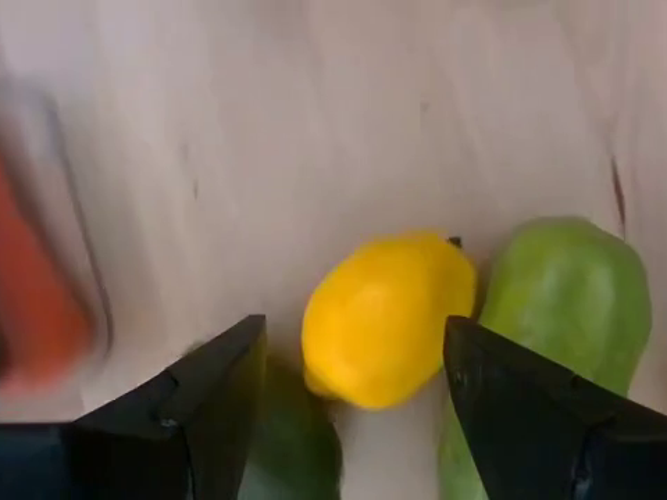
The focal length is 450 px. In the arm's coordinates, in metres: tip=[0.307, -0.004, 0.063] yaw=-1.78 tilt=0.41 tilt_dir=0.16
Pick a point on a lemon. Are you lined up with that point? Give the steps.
Lemon: pixel (381, 304)
Going straight down, the gripper lands at: (367, 320)
Error right in the picture ≈ 0.004 m
Error up in the picture ≈ 0.005 m
Picture right, in the arm's axes = (cos(yaw), sin(yaw)) = (cos(-1.78), sin(-1.78)) = (-0.208, -0.978)
Picture up, in the arm's axes = (-sin(yaw), cos(yaw)) = (0.978, -0.208)
Move = error right × picture right + error up × picture up = 0.004 × (-0.208, -0.978) + 0.005 × (0.978, -0.208) = (0.004, -0.005) m
Goal = tip + move = (0.307, -0.004) + (0.004, -0.005) = (0.311, -0.009) m
Length of the move = √(0.004² + (-0.005)²) = 0.006 m
Lined up (within 0.02 m)? 0.006 < 0.02, so yes
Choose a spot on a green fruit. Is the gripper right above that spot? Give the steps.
Green fruit: pixel (295, 459)
Going straight down, the gripper lands at: (367, 320)
Error right in the picture ≈ -0.023 m
Error up in the picture ≈ -0.043 m
Picture right, in the arm's axes = (cos(yaw), sin(yaw)) = (cos(-1.78), sin(-1.78)) = (-0.208, -0.978)
Picture up, in the arm's axes = (-sin(yaw), cos(yaw)) = (0.978, -0.208)
Move = error right × picture right + error up × picture up = -0.023 × (-0.208, -0.978) + (-0.043) × (0.978, -0.208) = (-0.037, 0.031) m
Goal = tip + move = (0.307, -0.004) + (-0.037, 0.031) = (0.270, 0.027) m
Length of the move = √((-0.037)² + 0.031²) = 0.048 m
Lined up (within 0.02 m)? 0.048 ≥ 0.02, so no
